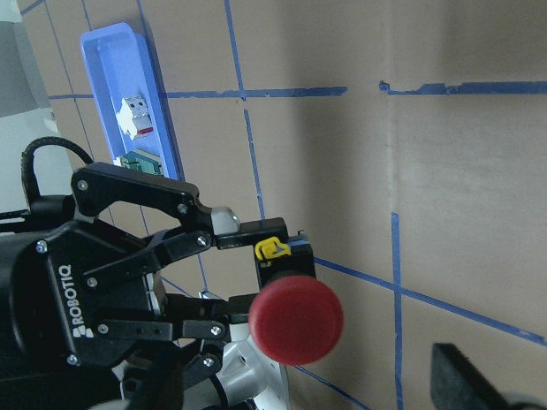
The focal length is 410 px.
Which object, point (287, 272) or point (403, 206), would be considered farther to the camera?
point (403, 206)

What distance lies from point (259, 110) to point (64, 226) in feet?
1.316

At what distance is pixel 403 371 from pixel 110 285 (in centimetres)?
46.2

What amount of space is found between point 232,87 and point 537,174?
1.332 feet

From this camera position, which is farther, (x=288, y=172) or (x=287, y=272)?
(x=288, y=172)

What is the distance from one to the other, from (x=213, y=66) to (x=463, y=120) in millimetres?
378

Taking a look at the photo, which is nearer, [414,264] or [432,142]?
[432,142]

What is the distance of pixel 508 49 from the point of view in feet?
1.065

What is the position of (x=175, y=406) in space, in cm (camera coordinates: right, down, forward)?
(-3.2, 6.6, 13.5)

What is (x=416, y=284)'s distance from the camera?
479 mm

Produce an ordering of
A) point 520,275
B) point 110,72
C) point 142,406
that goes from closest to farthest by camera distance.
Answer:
1. point 142,406
2. point 520,275
3. point 110,72

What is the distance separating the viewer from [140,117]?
80.2 cm

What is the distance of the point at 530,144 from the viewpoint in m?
0.337

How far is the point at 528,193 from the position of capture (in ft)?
1.157

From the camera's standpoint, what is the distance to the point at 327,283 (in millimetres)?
598

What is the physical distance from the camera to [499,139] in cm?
35.4

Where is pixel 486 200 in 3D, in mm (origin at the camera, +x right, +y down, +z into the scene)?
(200, -5, 382)

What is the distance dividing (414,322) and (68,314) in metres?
0.412

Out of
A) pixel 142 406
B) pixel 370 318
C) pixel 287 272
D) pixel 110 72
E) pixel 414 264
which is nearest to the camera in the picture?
pixel 142 406

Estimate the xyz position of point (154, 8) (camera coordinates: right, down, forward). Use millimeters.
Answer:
(-196, -323, 670)

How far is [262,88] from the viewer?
549 millimetres

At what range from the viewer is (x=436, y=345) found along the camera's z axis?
14.3cm

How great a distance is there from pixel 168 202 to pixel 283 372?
61.8 cm
